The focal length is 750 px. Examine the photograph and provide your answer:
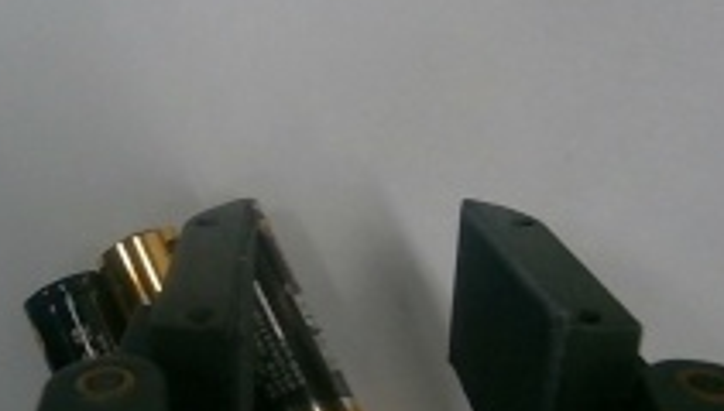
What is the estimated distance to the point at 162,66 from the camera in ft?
0.45

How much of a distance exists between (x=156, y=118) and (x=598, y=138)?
7.9 cm

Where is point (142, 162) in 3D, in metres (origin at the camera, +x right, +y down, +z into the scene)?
(-0.040, -0.008, 0.133)

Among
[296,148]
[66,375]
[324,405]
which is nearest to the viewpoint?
[66,375]

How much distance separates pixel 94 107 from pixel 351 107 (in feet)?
0.16

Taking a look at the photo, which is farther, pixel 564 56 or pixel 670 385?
pixel 564 56

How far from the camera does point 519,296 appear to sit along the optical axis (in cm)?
8.1

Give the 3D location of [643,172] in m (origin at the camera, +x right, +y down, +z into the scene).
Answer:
(0.048, -0.006, 0.134)

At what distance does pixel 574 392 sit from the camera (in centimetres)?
7.4

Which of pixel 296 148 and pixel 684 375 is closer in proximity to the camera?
pixel 684 375

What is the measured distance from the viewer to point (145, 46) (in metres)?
0.14

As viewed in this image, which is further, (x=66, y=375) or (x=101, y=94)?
(x=101, y=94)

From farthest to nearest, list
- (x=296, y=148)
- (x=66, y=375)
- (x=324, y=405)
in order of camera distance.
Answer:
(x=296, y=148)
(x=324, y=405)
(x=66, y=375)

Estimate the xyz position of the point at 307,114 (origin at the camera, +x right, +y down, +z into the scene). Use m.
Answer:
(-0.010, -0.016, 0.135)

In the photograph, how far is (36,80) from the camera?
0.14 metres

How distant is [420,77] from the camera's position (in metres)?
0.14

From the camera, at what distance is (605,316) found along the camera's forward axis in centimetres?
7.5

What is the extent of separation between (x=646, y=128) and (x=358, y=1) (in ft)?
0.18

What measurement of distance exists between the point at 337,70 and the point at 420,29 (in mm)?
17

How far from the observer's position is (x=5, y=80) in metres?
0.14

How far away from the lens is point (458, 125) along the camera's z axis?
0.14 metres
